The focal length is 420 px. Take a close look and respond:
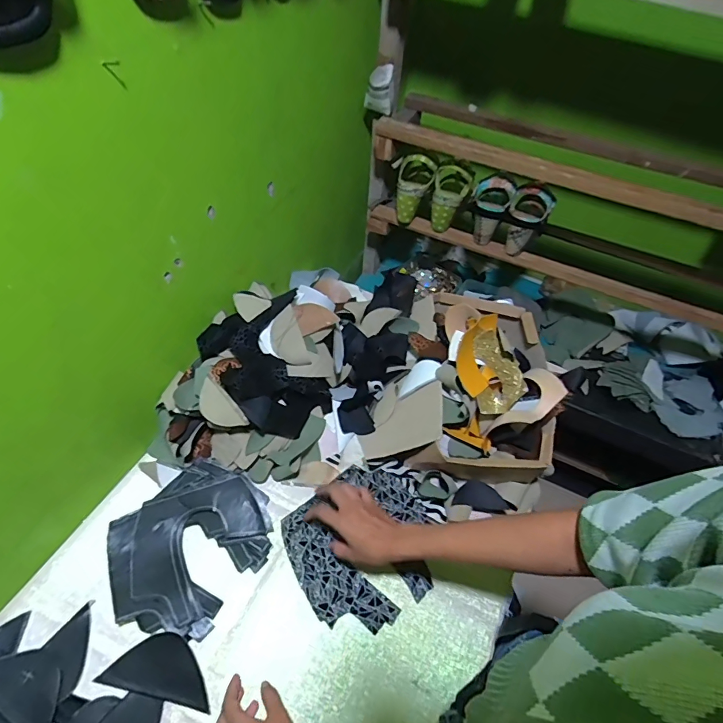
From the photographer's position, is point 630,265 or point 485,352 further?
point 630,265

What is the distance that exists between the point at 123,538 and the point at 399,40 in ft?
3.224

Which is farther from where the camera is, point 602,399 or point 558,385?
point 602,399

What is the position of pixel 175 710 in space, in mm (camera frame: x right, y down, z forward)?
(-224, 420, 504)

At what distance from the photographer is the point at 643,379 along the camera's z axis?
1.046m

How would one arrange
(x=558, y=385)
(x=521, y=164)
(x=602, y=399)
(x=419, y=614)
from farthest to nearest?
(x=602, y=399) → (x=521, y=164) → (x=558, y=385) → (x=419, y=614)

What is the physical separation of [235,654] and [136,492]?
28.7 cm

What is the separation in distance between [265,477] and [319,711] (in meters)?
0.312

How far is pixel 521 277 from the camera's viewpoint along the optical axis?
1.324 m

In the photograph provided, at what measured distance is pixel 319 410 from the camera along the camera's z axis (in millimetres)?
767

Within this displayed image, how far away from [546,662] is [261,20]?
0.779m

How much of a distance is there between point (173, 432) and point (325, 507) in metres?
0.259

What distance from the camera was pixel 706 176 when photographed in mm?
851

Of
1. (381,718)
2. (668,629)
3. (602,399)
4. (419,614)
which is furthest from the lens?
(602,399)

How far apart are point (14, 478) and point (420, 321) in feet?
2.094

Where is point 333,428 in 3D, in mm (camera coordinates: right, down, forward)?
(-51, 121, 758)

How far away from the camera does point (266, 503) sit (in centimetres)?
65.5

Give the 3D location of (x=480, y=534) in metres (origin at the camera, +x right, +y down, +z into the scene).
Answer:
(0.134, 0.195, 0.473)

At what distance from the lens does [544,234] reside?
1.054m

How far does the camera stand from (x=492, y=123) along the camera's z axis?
0.938 metres

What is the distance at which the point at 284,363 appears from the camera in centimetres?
71.0

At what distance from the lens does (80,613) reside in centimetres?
55.4

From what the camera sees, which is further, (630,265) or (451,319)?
(630,265)
